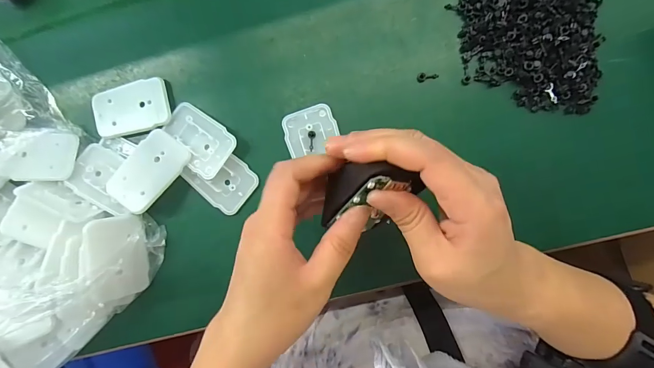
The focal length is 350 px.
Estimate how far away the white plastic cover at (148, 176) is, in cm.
29.2
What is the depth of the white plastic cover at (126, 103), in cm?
30.1
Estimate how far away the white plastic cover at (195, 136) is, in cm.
30.0
